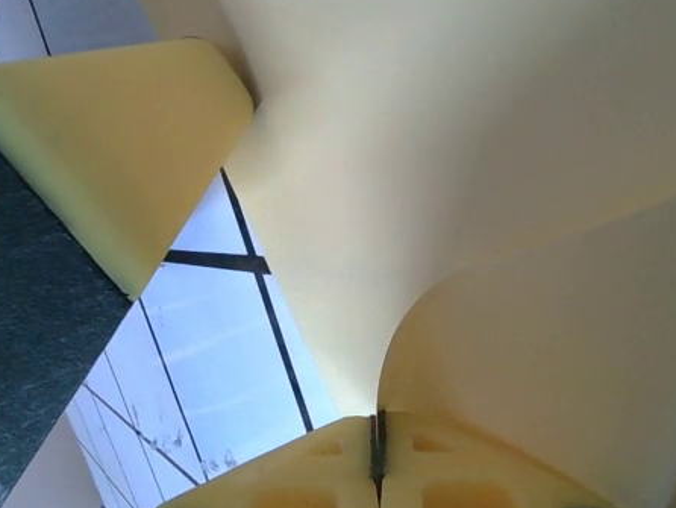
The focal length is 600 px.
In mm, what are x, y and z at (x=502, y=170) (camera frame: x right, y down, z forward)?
(18, -9, 66)

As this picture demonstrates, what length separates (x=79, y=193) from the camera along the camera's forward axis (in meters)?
0.077

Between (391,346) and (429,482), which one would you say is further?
(391,346)

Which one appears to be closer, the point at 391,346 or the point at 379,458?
the point at 379,458

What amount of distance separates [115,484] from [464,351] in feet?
1.521

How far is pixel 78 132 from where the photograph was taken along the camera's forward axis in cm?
7.8

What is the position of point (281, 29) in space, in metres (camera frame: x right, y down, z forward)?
(-0.009, -0.034, 0.089)

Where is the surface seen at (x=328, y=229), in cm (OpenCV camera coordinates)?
(-0.2, -0.4, 9.9)

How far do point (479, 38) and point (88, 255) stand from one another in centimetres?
5.6

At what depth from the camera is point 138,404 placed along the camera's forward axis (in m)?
0.284

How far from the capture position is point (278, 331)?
0.130 m

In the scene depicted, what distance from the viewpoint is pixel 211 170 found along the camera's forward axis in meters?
0.092

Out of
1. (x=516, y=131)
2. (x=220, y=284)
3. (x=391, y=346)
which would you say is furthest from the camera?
(x=220, y=284)

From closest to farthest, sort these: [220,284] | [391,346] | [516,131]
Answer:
1. [516,131]
2. [391,346]
3. [220,284]

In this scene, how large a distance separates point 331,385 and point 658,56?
0.088 meters

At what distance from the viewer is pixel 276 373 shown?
13.9 cm

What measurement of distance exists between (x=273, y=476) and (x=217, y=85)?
0.059 meters

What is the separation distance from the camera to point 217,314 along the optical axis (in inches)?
6.17

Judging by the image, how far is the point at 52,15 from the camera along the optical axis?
176mm

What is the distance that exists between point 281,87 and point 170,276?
95 mm

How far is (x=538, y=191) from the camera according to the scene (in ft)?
0.208

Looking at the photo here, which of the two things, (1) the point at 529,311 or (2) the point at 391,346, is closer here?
(1) the point at 529,311

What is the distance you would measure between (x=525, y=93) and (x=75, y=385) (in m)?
0.069
